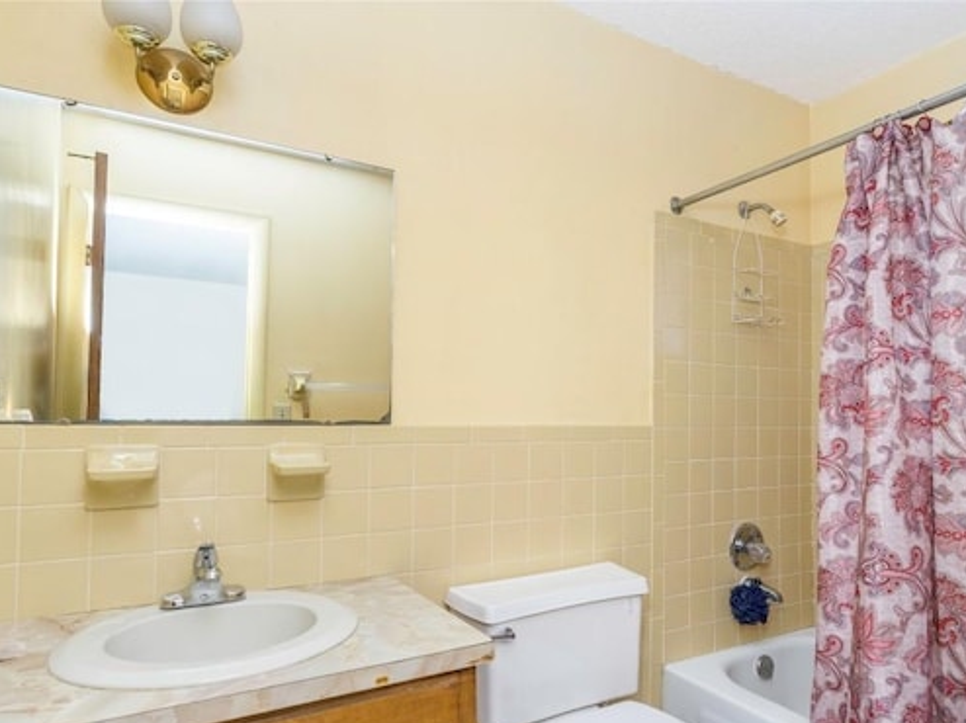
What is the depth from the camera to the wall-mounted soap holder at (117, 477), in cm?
120.4
